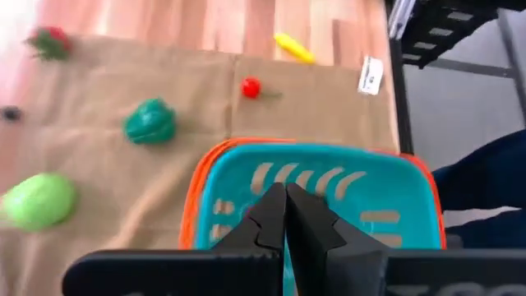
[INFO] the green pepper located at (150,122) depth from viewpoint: 0.274 meters
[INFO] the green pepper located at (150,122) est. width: 0.051 meters
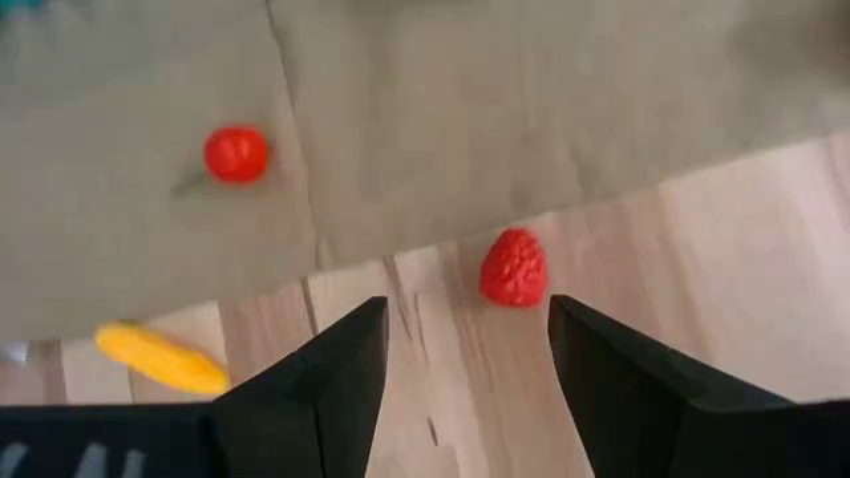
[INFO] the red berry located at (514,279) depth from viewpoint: 0.145 meters
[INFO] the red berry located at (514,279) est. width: 0.021 meters
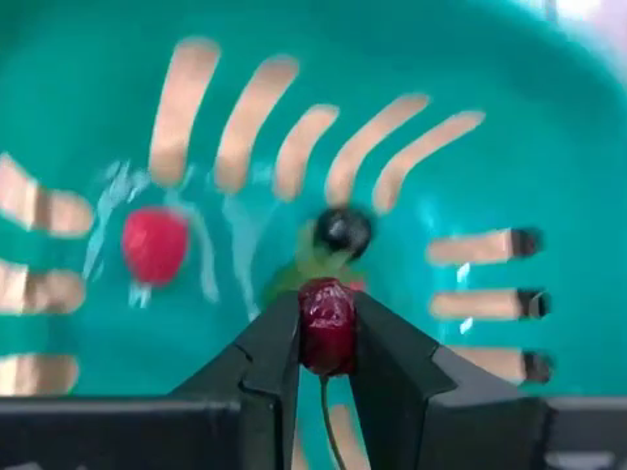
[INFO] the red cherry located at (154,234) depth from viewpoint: 0.149 meters
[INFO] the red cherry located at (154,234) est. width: 0.024 meters
